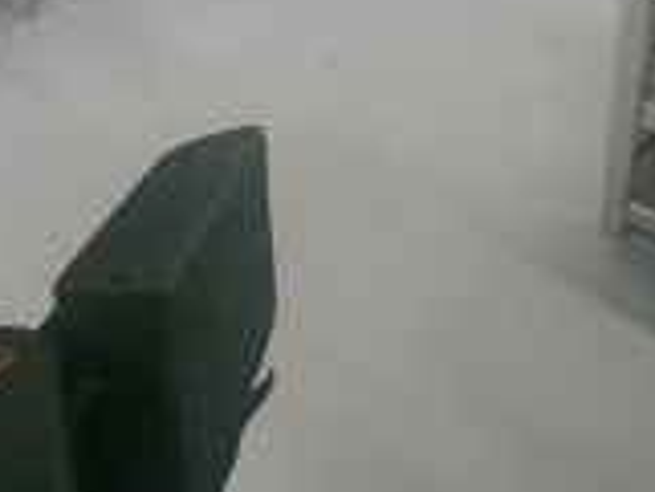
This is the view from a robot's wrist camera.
Q: What's the camera depth reading for the spot at 579,392? Tell me briefly.
A: I'd estimate 7.1 in.
Q: How long would a straight line from the spot at 624,132 to the spot at 551,323 be? Tell me briefly.
A: I'd say 1.8 in.
Q: Quick one: depth of the spot at 551,323? Tell me briefly.
A: Depth: 7.5 in.
Q: What's the distance to the spot at 429,136 from the camera position? Tell me briefly.
A: Close to 9.2 in.
